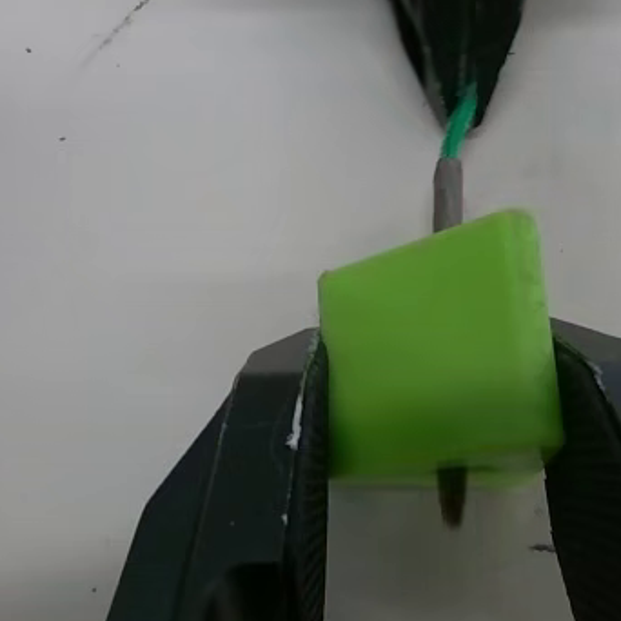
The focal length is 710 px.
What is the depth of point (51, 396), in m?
0.10
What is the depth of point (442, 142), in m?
0.12
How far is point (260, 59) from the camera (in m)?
0.12
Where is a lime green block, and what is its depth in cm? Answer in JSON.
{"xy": [434, 325], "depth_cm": 8.2}
